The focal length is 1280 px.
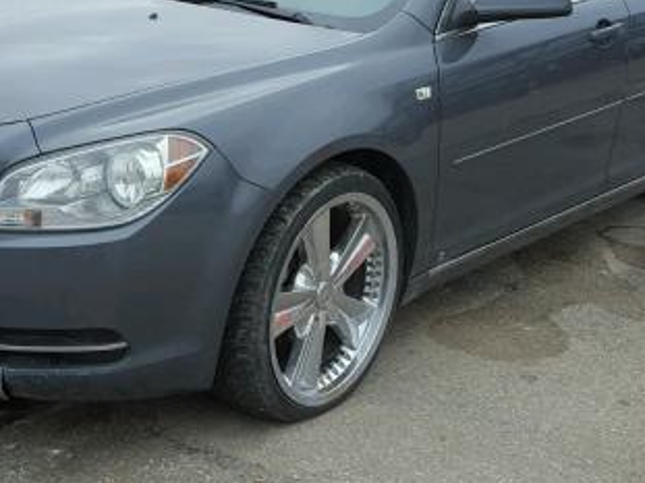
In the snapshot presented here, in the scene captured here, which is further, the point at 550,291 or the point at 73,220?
the point at 550,291

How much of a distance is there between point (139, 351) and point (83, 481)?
39 centimetres

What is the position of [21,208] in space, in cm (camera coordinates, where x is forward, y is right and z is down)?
(303, -72, -8)

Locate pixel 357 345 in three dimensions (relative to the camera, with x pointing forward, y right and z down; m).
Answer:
(3.88, 0.10, 0.31)

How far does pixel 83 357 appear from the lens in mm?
3165

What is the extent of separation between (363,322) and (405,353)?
0.40 m

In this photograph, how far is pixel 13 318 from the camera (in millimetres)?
3061

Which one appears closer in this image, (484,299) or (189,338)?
(189,338)

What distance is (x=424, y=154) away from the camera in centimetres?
386

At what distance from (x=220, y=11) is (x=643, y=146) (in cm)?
201

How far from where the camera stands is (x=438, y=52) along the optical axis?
12.8ft

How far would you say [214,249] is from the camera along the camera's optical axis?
321 cm

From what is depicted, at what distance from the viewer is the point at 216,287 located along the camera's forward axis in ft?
10.7

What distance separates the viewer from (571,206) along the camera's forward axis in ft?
15.5

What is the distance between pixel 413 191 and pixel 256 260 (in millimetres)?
676

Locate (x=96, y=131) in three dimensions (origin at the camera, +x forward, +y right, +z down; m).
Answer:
(3.12, -0.55, -0.27)

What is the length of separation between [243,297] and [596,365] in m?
1.44

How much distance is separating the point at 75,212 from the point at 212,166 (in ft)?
1.20

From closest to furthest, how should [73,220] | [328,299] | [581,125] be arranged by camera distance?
[73,220] → [328,299] → [581,125]

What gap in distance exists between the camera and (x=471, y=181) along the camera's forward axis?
13.5 ft

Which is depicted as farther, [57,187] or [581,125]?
[581,125]

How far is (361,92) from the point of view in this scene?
11.9 ft

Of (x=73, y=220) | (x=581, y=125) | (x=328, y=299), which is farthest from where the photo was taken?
(x=581, y=125)
